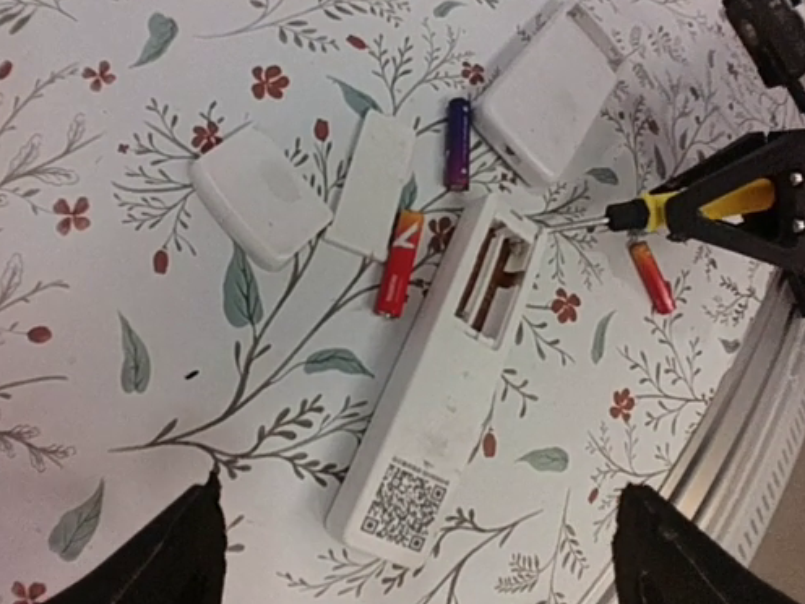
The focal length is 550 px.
**What's the depth of the screwdriver at (641, 213) in this frame?
a. 25.7 cm
b. 17.1 cm**
a. 25.7 cm

**how much to move the arm left or right and up or down so it lines up with the purple battery at (458, 114)
a. 1.7 cm to the right / 3.2 cm down
b. 1.7 cm to the right / 3.2 cm up**
b. 1.7 cm to the right / 3.2 cm up

**gripper pushed 18 cm where it points... still short of the red battery at (393, 294)?
a. Yes
b. No**
b. No

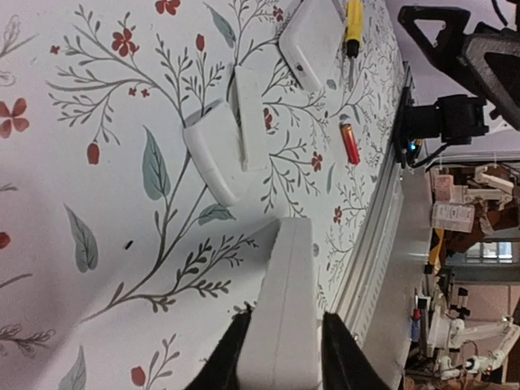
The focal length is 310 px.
**What's the depth of the yellow-handled screwdriver in this frame?
a. 55.0 cm
b. 94.5 cm
c. 32.0 cm**
c. 32.0 cm

**how much to move the arm left or right and up or down so it lines up with the yellow-handled screwdriver
a. 7.5 cm to the left / 8.6 cm up
b. 7.5 cm to the right / 8.6 cm down
c. 7.5 cm to the right / 8.6 cm up
d. 7.5 cm to the left / 8.6 cm down**
c. 7.5 cm to the right / 8.6 cm up

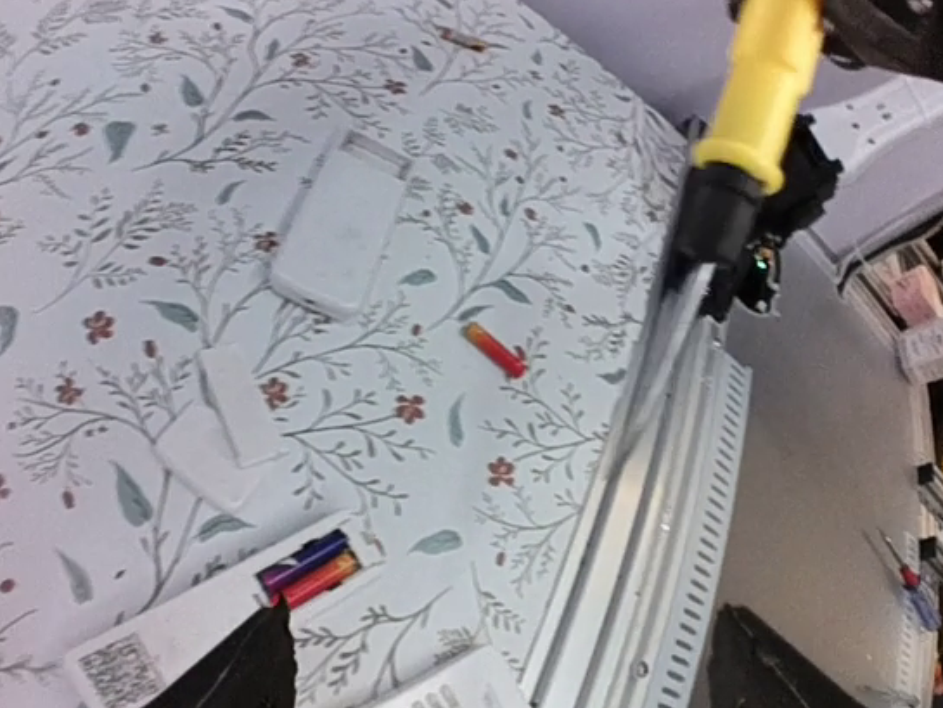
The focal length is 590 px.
**What's the depth of the purple-blue battery in this frame?
a. 101.0 cm
b. 47.9 cm
c. 22.8 cm**
c. 22.8 cm

